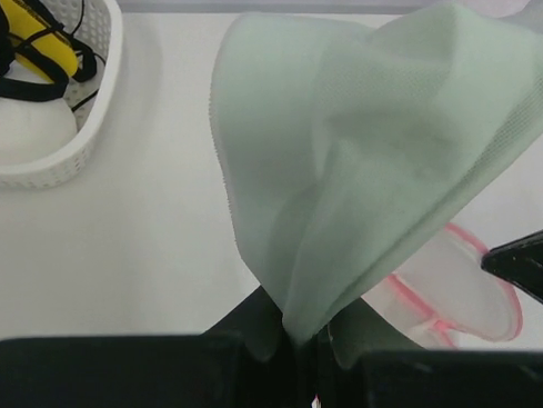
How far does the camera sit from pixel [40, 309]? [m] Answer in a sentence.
Relative to the camera, pixel [40, 309] sits at a depth of 0.412 m.

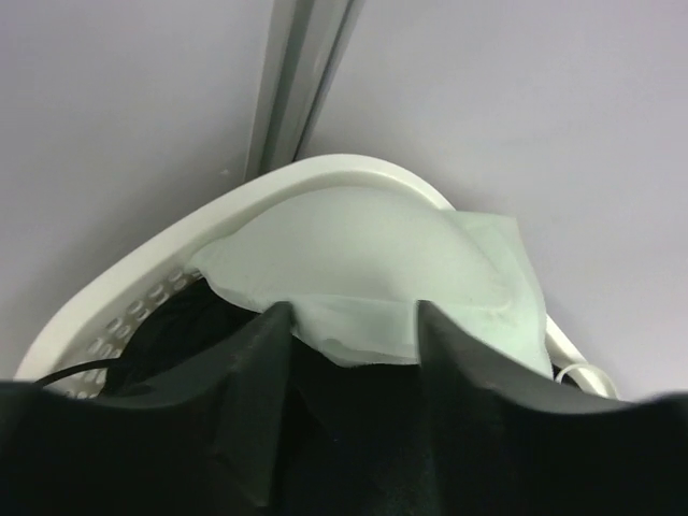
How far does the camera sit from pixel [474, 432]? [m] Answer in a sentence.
Relative to the camera, pixel [474, 432] sits at a depth of 0.075 m.

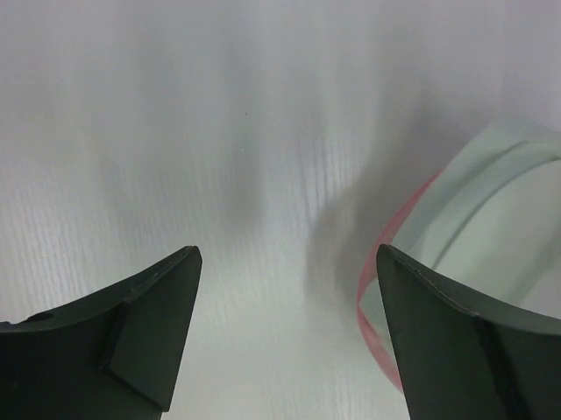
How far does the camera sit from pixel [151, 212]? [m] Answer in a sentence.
Relative to the camera, pixel [151, 212] sits at a depth of 0.209 m.

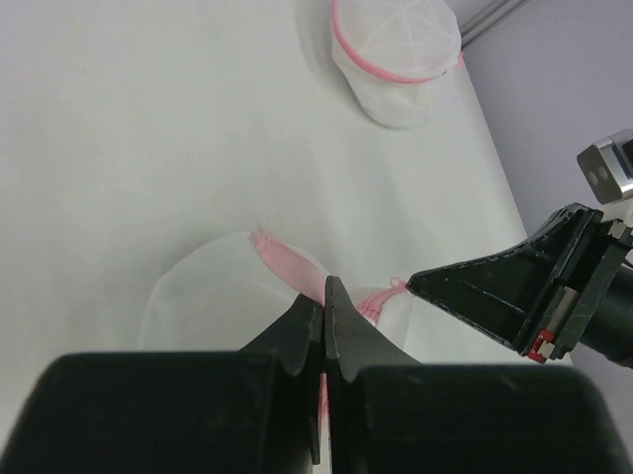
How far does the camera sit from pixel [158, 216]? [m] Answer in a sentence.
Relative to the camera, pixel [158, 216] sits at a depth of 0.312 m.

